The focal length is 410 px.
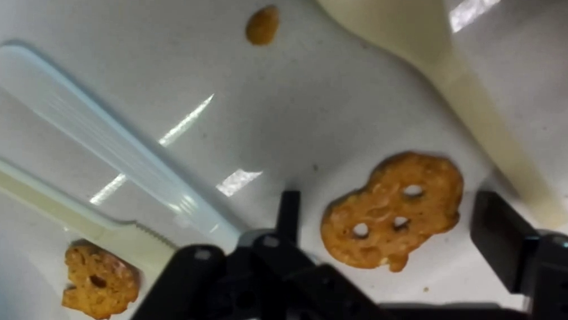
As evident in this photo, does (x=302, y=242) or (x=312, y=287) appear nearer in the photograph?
(x=312, y=287)

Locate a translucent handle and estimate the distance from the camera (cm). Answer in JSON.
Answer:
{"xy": [111, 127], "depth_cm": 15.1}

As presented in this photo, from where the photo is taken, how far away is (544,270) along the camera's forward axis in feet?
0.31

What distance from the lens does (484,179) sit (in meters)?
0.15

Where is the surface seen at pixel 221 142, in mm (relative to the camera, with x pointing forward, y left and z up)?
(154, 23, 7)

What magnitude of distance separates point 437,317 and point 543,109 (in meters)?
0.09

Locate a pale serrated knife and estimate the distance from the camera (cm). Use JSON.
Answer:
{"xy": [94, 225], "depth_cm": 17.1}

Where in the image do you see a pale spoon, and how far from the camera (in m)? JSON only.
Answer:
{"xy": [453, 76], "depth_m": 0.134}

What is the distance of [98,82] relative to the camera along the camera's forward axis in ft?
0.48

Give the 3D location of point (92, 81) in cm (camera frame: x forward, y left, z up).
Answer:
(14.8, 6.5, 2.7)

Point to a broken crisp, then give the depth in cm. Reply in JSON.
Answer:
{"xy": [99, 279], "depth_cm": 18.1}

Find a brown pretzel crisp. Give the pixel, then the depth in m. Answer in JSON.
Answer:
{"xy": [397, 209], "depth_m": 0.160}

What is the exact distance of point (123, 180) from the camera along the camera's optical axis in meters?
0.16

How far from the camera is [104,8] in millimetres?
137

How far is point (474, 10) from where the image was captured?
0.423 ft

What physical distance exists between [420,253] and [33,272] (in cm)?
16.8

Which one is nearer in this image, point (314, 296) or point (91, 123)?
point (314, 296)

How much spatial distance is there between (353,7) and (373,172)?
0.200ft

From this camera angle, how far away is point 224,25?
0.14m

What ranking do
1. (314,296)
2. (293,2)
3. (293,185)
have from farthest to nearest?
(293,185)
(293,2)
(314,296)

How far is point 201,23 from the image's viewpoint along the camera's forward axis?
13.7 centimetres

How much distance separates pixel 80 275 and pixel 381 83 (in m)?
0.15
